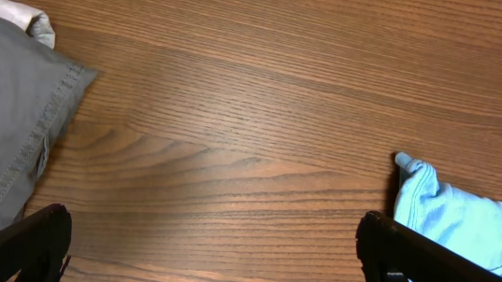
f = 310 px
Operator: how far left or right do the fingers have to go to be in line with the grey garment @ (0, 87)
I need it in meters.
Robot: Something like 0.155m to the left.
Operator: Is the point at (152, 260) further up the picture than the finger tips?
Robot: No.
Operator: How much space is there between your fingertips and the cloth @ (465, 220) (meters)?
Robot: I'd put it at 0.349m.
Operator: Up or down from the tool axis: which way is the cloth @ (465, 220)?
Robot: Shift down.
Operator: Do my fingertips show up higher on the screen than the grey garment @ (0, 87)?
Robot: No.
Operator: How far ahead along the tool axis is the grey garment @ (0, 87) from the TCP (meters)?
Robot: 0.132m more.
